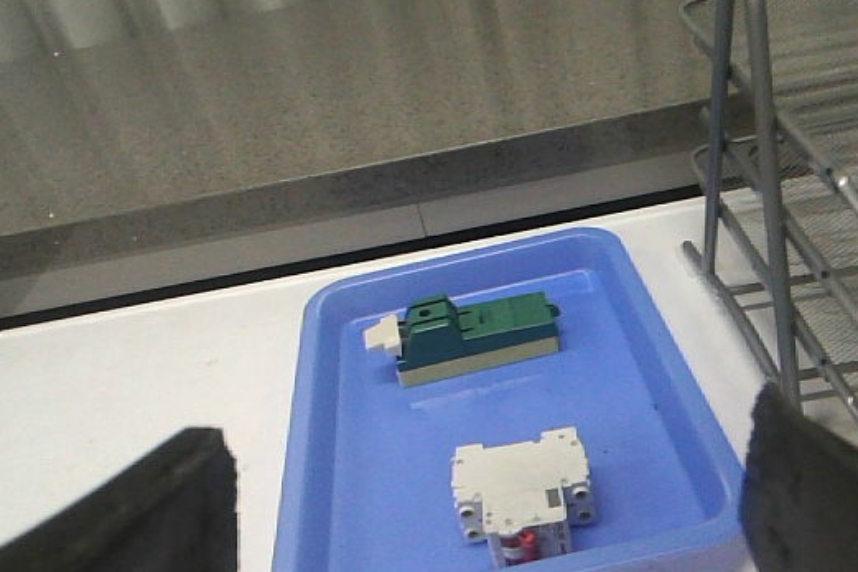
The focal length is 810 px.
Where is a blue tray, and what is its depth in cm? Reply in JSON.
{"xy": [373, 549], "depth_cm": 47.0}
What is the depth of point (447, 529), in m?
0.47
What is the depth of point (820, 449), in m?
0.09
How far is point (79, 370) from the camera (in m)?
0.69
